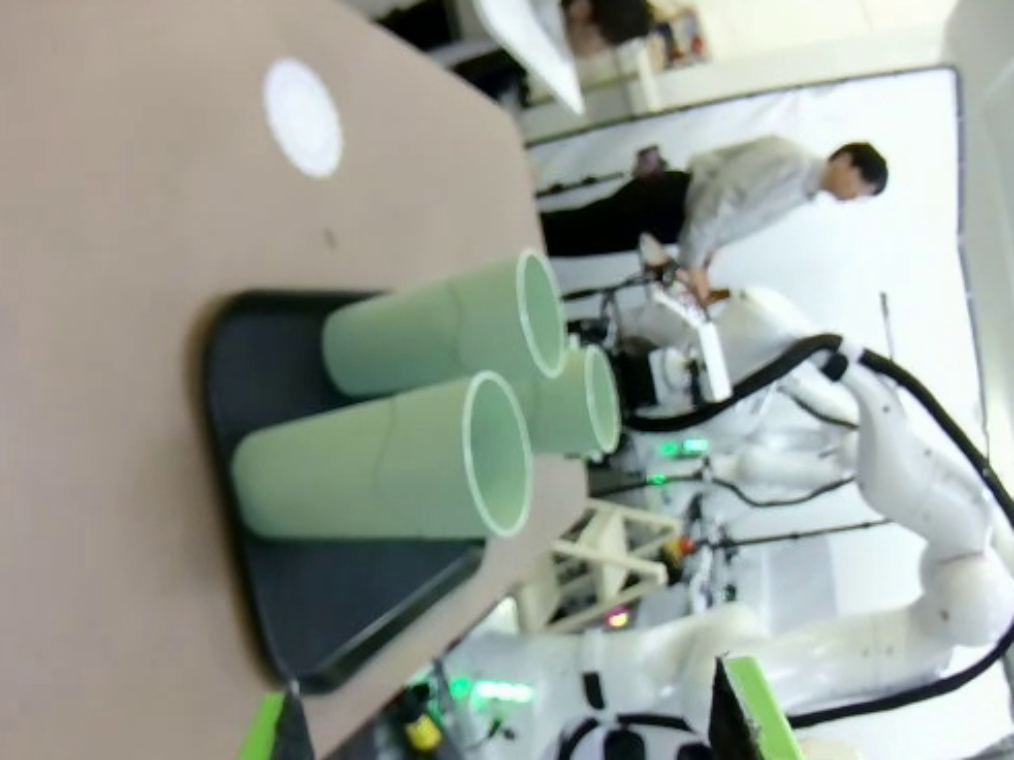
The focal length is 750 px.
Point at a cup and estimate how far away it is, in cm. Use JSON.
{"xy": [428, 463], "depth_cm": 36.4}
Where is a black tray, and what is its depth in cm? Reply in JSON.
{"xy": [331, 599], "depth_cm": 50.5}
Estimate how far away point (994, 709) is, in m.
3.006
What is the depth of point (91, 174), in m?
0.360
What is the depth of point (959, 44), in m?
3.303
